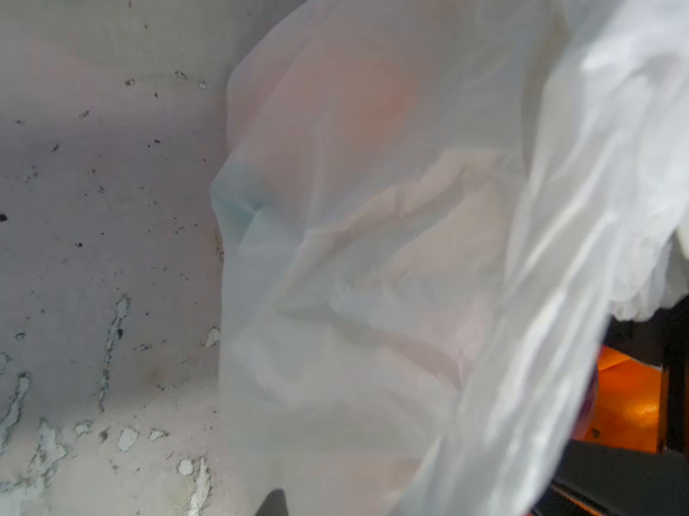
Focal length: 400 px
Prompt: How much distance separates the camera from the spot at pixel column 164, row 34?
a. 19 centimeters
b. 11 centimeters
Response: a. 19 centimeters

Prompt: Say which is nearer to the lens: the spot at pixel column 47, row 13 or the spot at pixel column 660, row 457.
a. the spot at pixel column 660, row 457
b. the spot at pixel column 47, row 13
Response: a. the spot at pixel column 660, row 457

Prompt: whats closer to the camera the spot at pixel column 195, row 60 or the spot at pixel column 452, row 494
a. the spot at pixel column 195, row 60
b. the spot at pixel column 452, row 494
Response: b. the spot at pixel column 452, row 494

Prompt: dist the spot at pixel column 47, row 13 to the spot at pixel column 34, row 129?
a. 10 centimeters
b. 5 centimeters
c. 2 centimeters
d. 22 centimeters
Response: b. 5 centimeters

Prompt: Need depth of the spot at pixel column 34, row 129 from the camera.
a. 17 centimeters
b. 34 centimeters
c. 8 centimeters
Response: a. 17 centimeters

